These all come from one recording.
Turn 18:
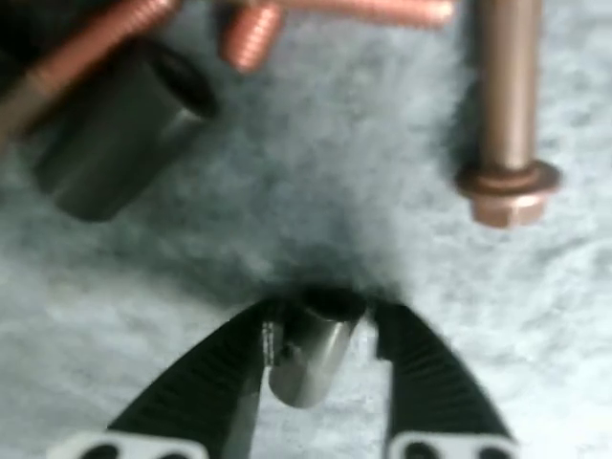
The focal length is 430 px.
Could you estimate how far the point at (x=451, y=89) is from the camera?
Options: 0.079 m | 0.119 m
0.079 m
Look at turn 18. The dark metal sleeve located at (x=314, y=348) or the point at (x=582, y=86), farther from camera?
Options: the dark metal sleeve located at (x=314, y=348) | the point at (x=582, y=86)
the dark metal sleeve located at (x=314, y=348)
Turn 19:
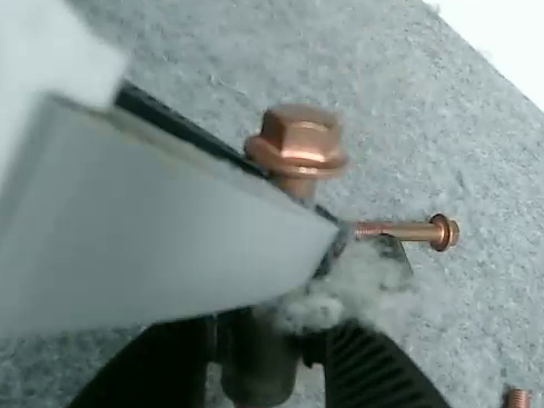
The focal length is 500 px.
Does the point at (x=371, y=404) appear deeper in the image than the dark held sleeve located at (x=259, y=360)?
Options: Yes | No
No
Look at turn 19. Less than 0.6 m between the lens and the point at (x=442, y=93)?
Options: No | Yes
Yes
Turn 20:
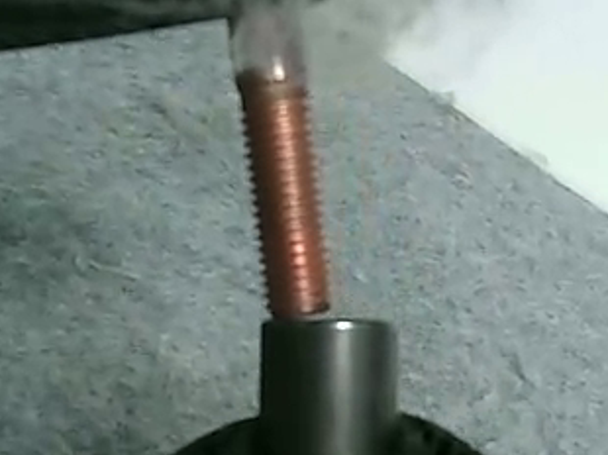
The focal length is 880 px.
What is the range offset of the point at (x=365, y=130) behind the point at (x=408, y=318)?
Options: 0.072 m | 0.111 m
0.111 m
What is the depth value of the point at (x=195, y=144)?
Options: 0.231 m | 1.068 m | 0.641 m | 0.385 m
0.385 m
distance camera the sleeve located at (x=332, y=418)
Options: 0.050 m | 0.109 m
0.109 m
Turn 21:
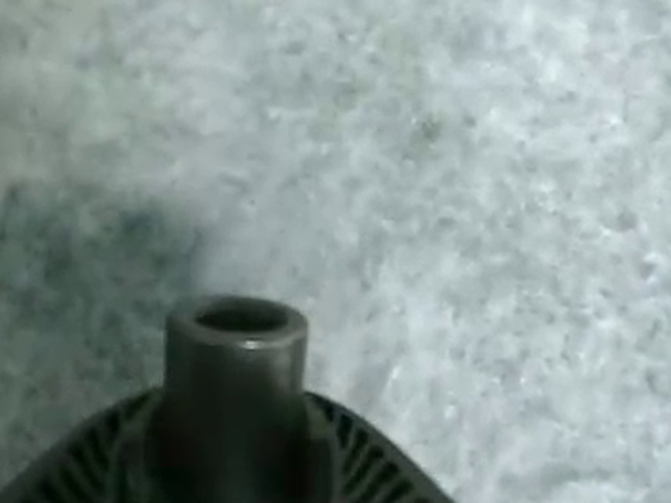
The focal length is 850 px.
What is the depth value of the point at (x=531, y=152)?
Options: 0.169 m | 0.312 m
0.169 m
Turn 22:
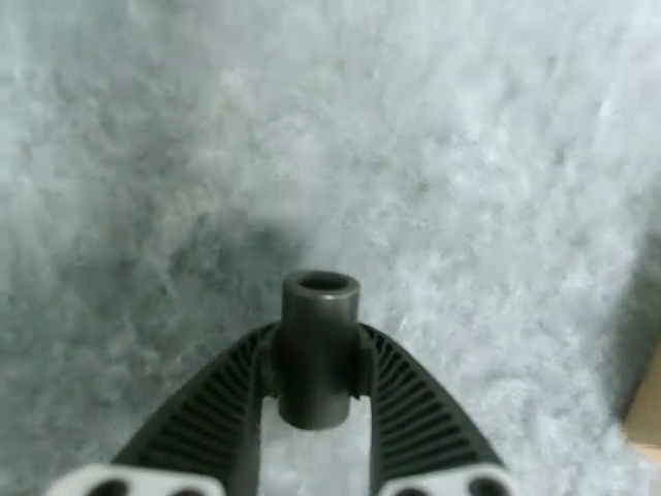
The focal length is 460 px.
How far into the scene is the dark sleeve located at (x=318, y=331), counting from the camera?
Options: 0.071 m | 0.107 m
0.107 m
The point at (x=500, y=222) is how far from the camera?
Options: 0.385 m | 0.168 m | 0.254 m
0.168 m
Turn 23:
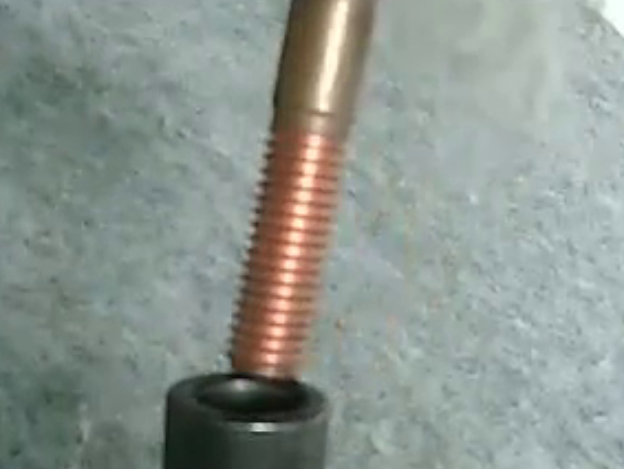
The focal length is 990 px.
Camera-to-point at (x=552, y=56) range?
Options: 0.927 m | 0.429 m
0.429 m
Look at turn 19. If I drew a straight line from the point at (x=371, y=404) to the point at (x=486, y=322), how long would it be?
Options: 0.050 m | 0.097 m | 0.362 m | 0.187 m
0.187 m
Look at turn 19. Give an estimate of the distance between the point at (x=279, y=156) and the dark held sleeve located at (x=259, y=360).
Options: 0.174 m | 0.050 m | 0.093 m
0.050 m
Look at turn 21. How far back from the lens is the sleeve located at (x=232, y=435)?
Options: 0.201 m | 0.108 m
0.108 m
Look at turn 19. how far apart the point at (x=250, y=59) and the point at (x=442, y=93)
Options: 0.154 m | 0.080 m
0.154 m
